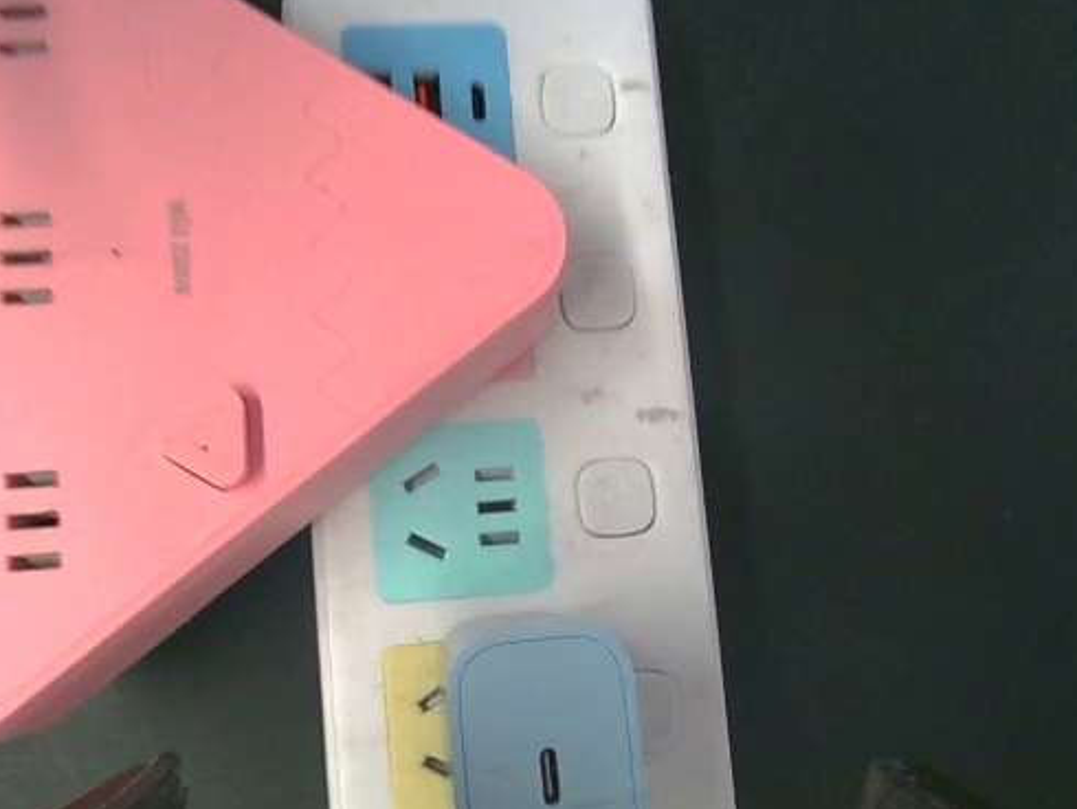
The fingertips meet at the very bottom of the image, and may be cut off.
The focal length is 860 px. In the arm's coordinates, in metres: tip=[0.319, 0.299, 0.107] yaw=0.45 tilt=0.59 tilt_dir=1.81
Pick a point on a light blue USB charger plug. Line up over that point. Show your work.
Light blue USB charger plug: at (541, 686)
Spot straight below the gripper: (498, 767)
Offset right in the picture ≈ 0.007 m
Offset up in the picture ≈ 0.011 m
Picture right, in the arm's axes = (cos(yaw), sin(yaw)) = (cos(0.45), sin(0.45)) = (0.900, 0.435)
Picture up, in the arm's axes = (-sin(yaw), cos(yaw)) = (-0.435, 0.900)
Move = offset right · picture right + offset up · picture up = 0.007 · (0.900, 0.435) + 0.011 · (-0.435, 0.900) = (0.002, 0.013) m
New position = tip + move = (0.319, 0.299) + (0.002, 0.013) = (0.321, 0.312) m
Distance to move = √(0.002² + 0.013²) = 0.013 m
Lined up already (within 0.02 m)? 0.013 < 0.02, so yes
